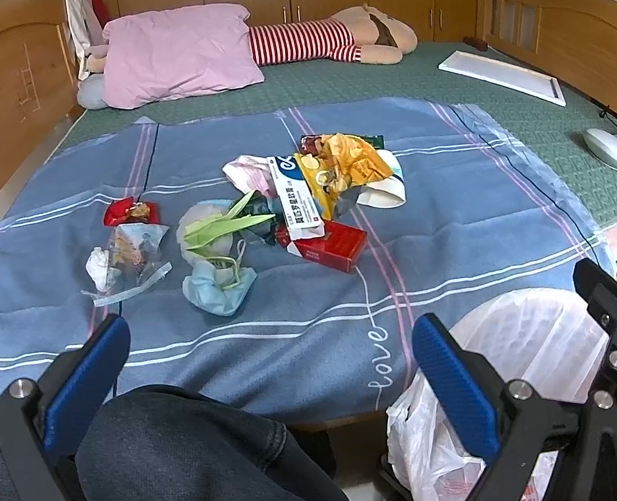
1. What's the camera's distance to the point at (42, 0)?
58.1 centimetres, roughly.
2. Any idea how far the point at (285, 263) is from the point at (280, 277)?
roughly 2.4 centimetres
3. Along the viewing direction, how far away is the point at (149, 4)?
The camera is 107.4 centimetres from the point at (149, 4).
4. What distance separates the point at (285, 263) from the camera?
It's 41.0 centimetres away.
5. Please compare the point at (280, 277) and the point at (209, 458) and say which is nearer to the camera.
I'd say the point at (209, 458).
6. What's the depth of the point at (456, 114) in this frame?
Roughly 70.6 centimetres from the viewpoint.
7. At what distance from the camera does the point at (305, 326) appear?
Close to 34.3 centimetres.
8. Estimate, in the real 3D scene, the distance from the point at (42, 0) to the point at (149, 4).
Around 59.5 centimetres.
